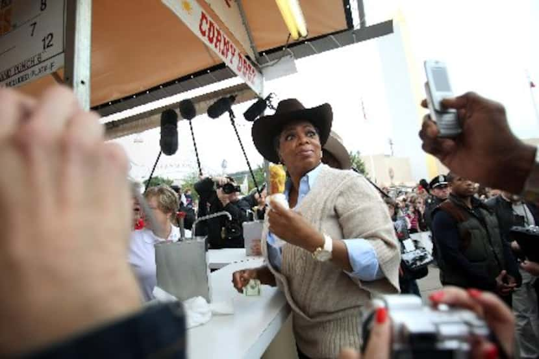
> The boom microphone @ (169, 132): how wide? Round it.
0.1 m.
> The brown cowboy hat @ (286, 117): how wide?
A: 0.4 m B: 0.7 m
A: 0.4 m
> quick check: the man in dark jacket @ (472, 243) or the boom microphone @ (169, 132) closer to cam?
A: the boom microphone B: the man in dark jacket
B: the man in dark jacket
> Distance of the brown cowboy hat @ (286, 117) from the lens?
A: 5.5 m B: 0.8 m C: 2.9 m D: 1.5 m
D: 1.5 m
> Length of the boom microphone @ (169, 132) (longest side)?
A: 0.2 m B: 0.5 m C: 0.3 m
C: 0.3 m
